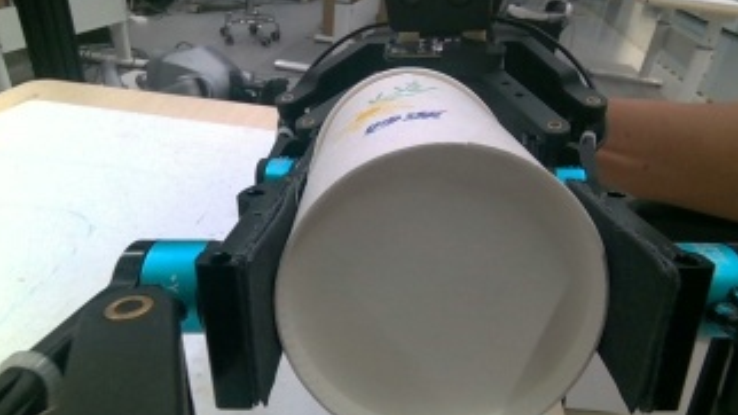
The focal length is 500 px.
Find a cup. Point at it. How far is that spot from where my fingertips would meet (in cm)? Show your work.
Where the fingertips would meet: pixel (427, 243), depth ≈ 11.4 cm
Cup: pixel (438, 280), depth ≈ 8.0 cm
Forward = object depth - fingertip depth = 8.0 - 11.4 = -3.4 cm
Right of the fingertips ≈ -0.1 cm
Down from the fingertips ≈ 0.4 cm
Distance = sqrt(forward^2 + right^2 + down^2) = sqrt((-3.4)^2 + (-0.1)^2 + 0.4^2) = 3.4 cm
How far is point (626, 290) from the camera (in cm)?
7.9
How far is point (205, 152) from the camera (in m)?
0.471
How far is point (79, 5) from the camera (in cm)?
209.4
